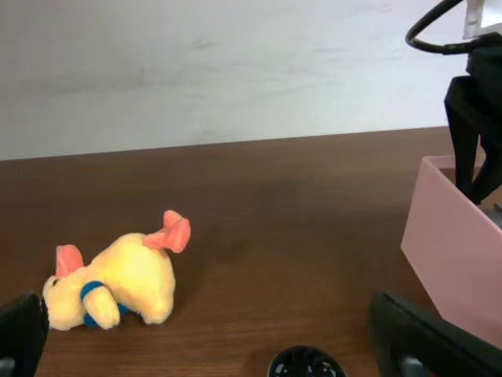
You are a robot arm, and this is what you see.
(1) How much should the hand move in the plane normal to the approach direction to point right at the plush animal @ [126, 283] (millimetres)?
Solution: left by 69 and down by 122
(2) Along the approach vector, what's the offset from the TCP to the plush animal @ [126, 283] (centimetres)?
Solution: 14.9
